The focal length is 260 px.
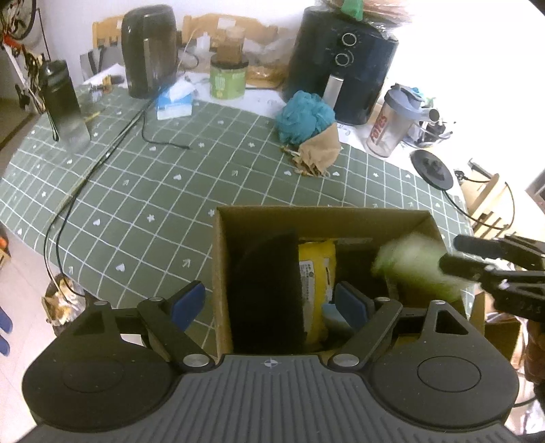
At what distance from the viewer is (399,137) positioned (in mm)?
494

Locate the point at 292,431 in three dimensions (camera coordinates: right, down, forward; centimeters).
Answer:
(0.4, 3.8, 3.6)

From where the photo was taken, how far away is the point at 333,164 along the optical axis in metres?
0.515

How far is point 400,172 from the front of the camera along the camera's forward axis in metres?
0.550

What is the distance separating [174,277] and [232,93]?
462 mm

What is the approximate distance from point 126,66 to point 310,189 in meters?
0.527

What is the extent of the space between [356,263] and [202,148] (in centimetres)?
36.4

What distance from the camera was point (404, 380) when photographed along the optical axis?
0.045m

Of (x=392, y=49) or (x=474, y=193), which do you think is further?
(x=474, y=193)

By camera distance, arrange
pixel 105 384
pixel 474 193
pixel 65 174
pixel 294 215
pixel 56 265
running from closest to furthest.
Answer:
pixel 105 384 < pixel 294 215 < pixel 56 265 < pixel 65 174 < pixel 474 193

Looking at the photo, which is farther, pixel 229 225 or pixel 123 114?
pixel 123 114

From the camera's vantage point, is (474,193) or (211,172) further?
(474,193)

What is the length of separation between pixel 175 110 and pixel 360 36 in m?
0.440

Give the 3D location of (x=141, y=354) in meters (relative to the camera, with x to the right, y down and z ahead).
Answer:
(-0.034, 0.034, 0.055)

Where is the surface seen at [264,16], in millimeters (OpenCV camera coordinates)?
(-22, -752, 679)

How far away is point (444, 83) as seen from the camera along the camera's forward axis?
63.8 cm

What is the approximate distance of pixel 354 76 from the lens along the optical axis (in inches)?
18.86

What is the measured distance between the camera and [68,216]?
35.2 centimetres

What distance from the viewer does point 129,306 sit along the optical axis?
0.998 feet

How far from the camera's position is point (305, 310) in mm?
250

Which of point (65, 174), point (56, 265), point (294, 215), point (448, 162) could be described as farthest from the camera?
point (448, 162)

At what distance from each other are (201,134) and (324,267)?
0.396 meters

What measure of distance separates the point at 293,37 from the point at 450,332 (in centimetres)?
87.7
